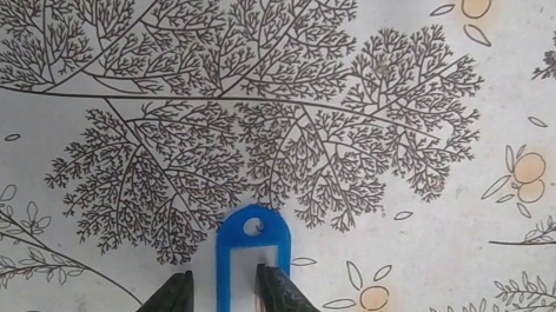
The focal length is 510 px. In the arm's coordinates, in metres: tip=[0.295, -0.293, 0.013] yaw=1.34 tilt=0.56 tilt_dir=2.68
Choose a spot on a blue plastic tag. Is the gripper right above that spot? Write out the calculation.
Blue plastic tag: pixel (247, 234)
Going straight down, the gripper lands at: (226, 274)
Gap right in the image ≈ 0.006 m
Gap up in the image ≈ 0.012 m
Image right, in the arm's axes = (cos(yaw), sin(yaw)) = (cos(1.34), sin(1.34)) = (0.229, 0.973)
Image up, in the arm's axes = (-sin(yaw), cos(yaw)) = (-0.973, 0.229)
Move = gap right × image right + gap up × image up = 0.006 × (0.229, 0.973) + 0.012 × (-0.973, 0.229) = (-0.010, 0.009) m
Goal = tip + move = (0.295, -0.293) + (-0.010, 0.009) = (0.285, -0.284) m
Distance to move = √((-0.010)² + 0.009²) = 0.013 m
Lined up (within 0.02 m)? 0.013 < 0.02, so yes
